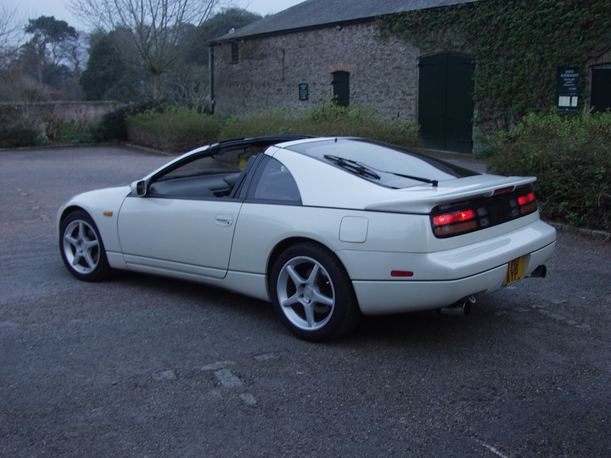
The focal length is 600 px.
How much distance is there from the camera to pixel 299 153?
4.23 metres

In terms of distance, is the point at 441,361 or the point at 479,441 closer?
the point at 479,441

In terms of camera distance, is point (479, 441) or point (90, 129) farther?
point (90, 129)

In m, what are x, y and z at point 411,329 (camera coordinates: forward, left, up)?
(4.18, -0.74, -0.71)

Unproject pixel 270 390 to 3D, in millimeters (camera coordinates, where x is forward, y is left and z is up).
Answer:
(3275, 192, -885)

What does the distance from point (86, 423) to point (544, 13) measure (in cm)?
1542

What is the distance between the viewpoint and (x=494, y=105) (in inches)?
655

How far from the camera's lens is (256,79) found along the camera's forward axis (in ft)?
84.6

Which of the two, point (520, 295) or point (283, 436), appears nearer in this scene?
point (283, 436)

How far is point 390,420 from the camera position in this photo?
2941 mm

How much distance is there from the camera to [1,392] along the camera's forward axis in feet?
10.8

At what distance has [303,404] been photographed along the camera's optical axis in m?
3.11

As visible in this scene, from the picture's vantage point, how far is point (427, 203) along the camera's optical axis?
11.4ft

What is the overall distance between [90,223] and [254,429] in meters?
3.20

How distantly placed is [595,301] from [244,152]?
301 centimetres

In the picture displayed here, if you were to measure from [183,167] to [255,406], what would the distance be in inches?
101

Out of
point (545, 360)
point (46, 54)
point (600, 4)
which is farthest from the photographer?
point (46, 54)

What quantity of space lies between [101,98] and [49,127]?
27510 millimetres

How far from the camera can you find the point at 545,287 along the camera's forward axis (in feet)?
16.8

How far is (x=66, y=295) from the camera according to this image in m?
5.07

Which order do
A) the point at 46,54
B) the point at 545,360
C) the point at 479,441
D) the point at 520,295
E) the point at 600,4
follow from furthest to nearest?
1. the point at 46,54
2. the point at 600,4
3. the point at 520,295
4. the point at 545,360
5. the point at 479,441

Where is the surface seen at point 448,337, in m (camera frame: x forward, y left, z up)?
(4.03, -0.97, -0.73)

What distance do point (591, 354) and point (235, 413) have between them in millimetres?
2235
